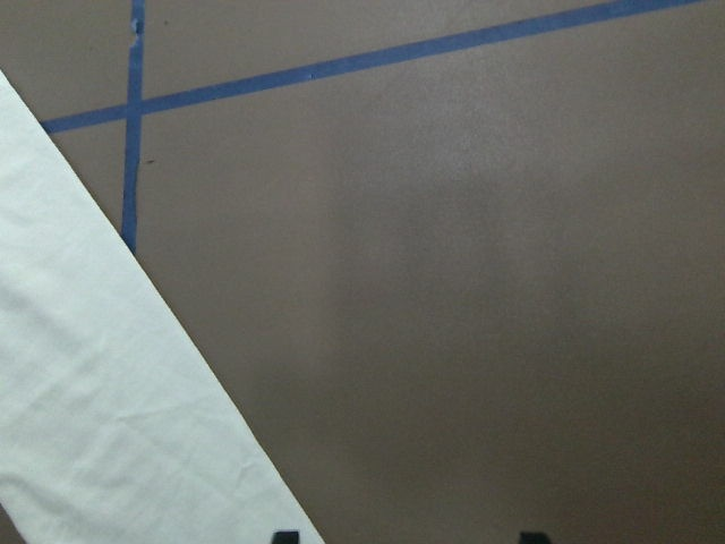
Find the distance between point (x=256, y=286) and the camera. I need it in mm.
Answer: 278
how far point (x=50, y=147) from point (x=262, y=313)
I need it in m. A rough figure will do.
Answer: 0.18
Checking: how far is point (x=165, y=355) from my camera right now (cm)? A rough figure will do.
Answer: 28
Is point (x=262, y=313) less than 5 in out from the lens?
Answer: No
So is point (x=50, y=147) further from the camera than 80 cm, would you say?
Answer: No
